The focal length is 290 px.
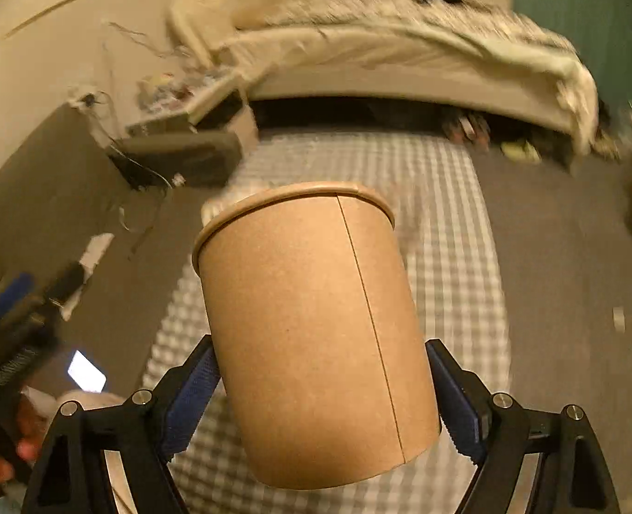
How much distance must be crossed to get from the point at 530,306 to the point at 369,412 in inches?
38.24

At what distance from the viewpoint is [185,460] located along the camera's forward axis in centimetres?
21.6

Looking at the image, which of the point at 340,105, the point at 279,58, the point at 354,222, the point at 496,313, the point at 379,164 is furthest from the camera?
the point at 340,105

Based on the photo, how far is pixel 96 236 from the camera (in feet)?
2.515

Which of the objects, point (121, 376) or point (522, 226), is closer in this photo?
point (121, 376)

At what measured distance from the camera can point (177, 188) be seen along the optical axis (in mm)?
825

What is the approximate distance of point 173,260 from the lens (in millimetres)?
658

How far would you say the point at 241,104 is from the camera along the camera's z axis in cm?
123.7

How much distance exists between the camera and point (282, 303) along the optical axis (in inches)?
3.13

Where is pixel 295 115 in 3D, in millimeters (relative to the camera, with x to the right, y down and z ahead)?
(-130, -858, 1580)

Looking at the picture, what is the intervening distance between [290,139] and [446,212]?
31.6cm

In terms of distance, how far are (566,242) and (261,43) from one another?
1629 mm

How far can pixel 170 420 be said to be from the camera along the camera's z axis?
0.209ft

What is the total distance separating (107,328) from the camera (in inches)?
22.17

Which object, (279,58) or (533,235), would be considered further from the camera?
(279,58)

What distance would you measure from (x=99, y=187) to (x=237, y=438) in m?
0.964

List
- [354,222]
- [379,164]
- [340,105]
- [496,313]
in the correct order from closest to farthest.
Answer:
[354,222] → [496,313] → [379,164] → [340,105]

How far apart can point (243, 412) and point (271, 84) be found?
1483mm

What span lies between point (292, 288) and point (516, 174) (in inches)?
57.22

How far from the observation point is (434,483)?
0.586ft

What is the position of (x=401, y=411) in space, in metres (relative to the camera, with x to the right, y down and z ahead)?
(0.024, 0.044, 0.071)

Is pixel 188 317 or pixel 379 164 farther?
pixel 379 164

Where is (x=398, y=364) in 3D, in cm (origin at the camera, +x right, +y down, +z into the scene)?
(2.4, 3.2, 7.8)
